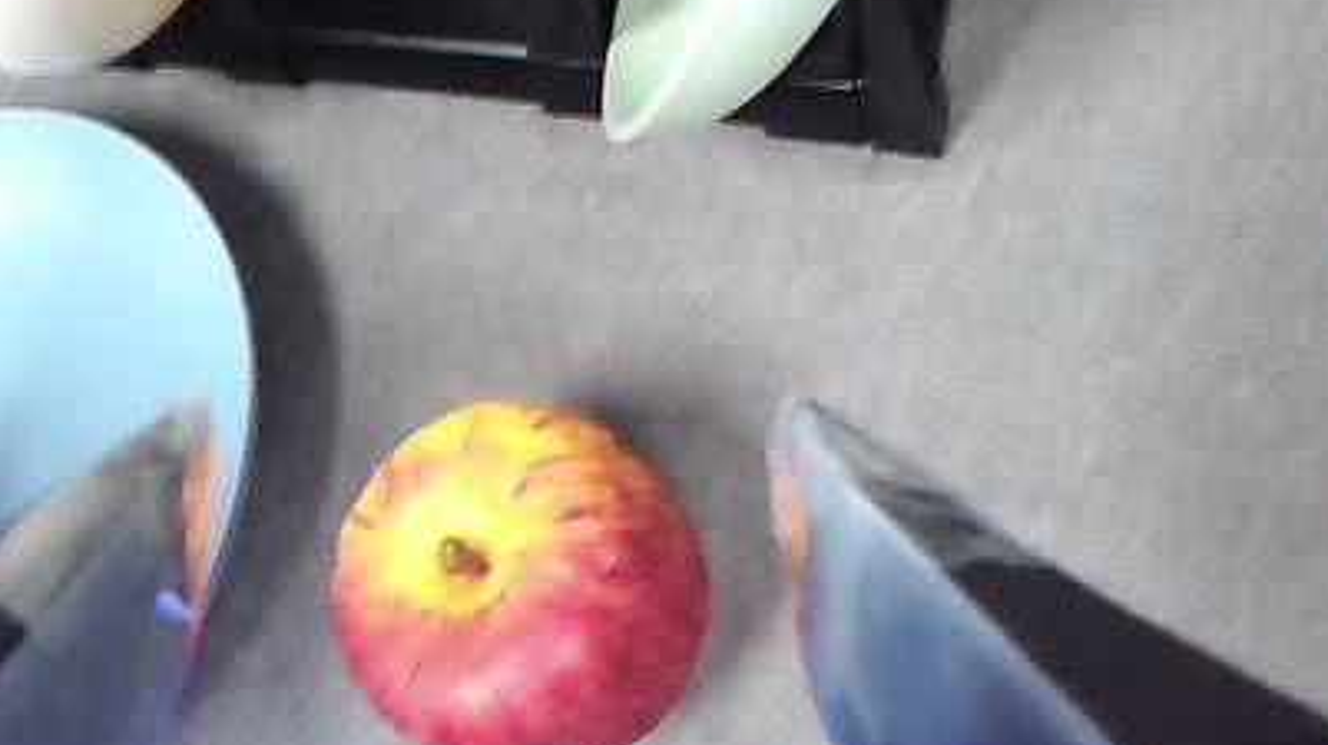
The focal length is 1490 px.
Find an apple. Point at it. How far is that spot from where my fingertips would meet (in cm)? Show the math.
Where the fingertips would meet: pixel (498, 442), depth ≈ 13.4 cm
Apple: pixel (521, 574), depth ≈ 27.4 cm
Ahead = object depth - fingertip depth = 27.4 - 13.4 = 14.0 cm
Right of the fingertips ≈ 0.4 cm
Down from the fingertips ≈ 5.1 cm
Total distance = √(ahead² + right² + down²) = √(14.0² + 0.4² + 5.1²) = 14.9 cm
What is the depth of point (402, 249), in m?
0.391
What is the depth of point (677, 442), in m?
0.343
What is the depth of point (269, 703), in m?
0.351
